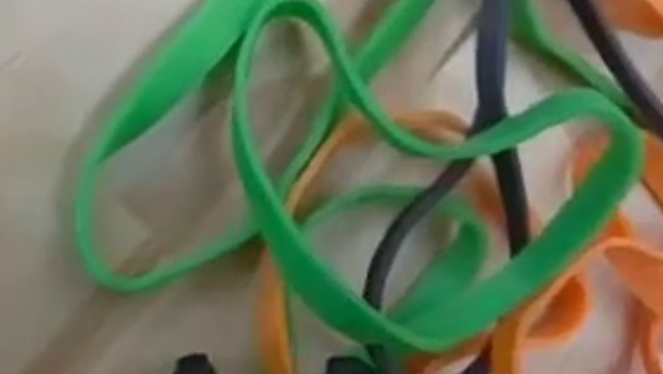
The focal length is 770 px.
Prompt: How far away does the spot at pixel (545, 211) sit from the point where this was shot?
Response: 0.14m.

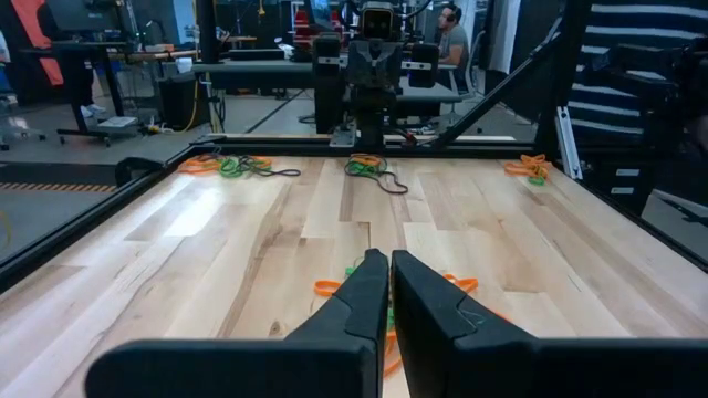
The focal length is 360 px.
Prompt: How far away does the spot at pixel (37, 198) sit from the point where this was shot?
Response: 2.46m.

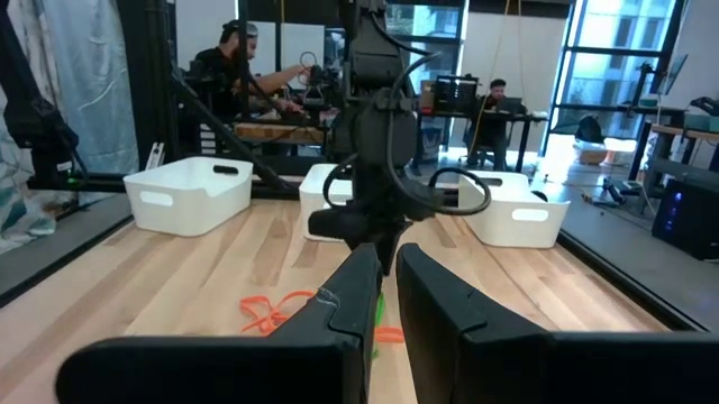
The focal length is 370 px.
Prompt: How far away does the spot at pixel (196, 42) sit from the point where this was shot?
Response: 3.41m.

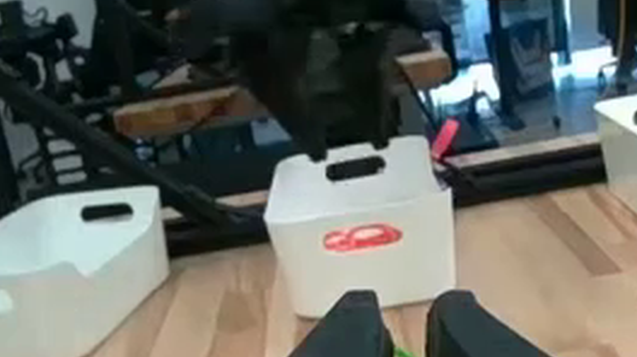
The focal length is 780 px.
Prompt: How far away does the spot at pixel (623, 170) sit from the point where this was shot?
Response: 0.68m.

